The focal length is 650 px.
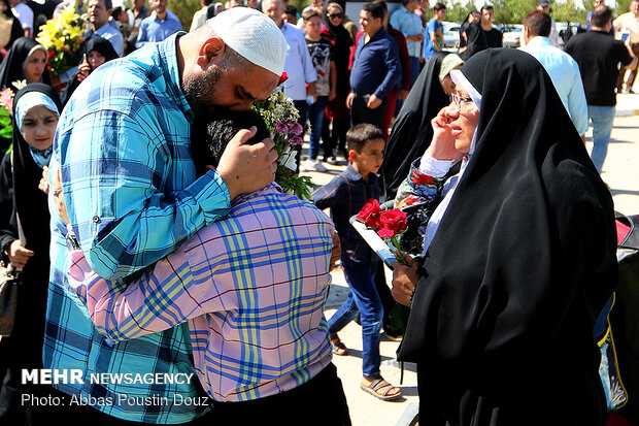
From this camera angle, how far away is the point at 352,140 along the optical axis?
425 cm

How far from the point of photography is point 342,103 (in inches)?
380

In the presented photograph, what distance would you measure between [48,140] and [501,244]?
8.40ft

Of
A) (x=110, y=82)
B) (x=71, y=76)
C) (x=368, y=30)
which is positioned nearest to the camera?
(x=110, y=82)

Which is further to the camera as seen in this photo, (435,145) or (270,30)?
(435,145)

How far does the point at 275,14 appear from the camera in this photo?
802 cm

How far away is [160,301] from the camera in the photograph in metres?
1.79

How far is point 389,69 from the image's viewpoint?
8.16 meters

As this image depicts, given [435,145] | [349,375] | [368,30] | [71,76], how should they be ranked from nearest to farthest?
1. [435,145]
2. [349,375]
3. [71,76]
4. [368,30]

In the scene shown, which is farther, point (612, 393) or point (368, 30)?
point (368, 30)

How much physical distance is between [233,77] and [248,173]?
327mm

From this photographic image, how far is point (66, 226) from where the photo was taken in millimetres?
2107

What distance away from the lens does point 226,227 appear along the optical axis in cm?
180

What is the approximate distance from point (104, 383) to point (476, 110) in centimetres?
150

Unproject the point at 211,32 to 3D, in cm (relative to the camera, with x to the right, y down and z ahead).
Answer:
(-33, -56, 200)

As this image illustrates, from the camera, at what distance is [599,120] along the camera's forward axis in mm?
8500

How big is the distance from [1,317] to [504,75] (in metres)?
2.59

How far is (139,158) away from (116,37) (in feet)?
22.2

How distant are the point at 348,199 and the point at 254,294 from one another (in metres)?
2.41

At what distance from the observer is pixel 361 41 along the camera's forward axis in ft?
28.0

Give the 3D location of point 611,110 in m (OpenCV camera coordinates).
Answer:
(3.84, -1.34, 8.51)

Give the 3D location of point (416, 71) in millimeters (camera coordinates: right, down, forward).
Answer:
(1774, -2571, 11773)
